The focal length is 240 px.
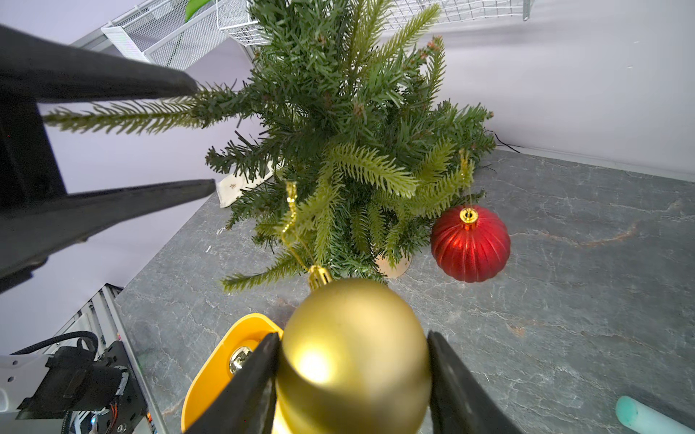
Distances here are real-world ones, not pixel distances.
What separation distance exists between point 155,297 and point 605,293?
2.743 ft

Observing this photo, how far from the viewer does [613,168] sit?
394 millimetres

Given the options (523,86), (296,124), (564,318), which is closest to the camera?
(296,124)

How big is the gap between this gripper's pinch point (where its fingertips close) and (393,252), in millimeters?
132

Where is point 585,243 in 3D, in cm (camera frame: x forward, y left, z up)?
(34.9, -33.9, -4.4)

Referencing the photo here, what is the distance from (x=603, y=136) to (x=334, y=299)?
53.0cm

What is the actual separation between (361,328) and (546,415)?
0.340 m

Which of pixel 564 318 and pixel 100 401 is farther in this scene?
pixel 100 401

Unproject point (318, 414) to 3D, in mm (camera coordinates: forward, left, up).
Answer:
(69, 9, -54)

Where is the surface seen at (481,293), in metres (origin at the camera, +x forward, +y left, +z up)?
(0.358, -0.194, -0.113)

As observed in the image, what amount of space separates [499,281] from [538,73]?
0.310m

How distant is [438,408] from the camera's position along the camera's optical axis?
2.70 inches

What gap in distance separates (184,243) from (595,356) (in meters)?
0.824

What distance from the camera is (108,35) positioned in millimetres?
520

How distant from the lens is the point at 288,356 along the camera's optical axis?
0.078m

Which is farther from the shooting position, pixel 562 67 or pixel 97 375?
pixel 97 375

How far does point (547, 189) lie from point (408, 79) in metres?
0.380

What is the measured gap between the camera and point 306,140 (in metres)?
0.221

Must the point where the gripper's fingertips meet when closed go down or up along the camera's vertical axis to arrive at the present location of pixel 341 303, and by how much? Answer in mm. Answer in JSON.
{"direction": "up", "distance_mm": 22}

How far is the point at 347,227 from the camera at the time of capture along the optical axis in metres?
0.257

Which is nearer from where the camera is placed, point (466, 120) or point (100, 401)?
point (466, 120)

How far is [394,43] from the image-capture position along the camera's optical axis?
0.199 m

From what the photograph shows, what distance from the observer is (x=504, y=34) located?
378 millimetres

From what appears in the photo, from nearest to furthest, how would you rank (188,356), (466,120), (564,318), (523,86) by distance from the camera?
1. (466,120)
2. (564,318)
3. (523,86)
4. (188,356)

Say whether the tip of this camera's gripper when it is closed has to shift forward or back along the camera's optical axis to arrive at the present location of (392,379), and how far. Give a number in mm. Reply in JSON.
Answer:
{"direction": "back", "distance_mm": 25}

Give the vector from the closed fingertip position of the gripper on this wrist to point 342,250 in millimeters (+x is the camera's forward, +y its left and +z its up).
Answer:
(133, 7, 17)

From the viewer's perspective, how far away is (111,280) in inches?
25.96
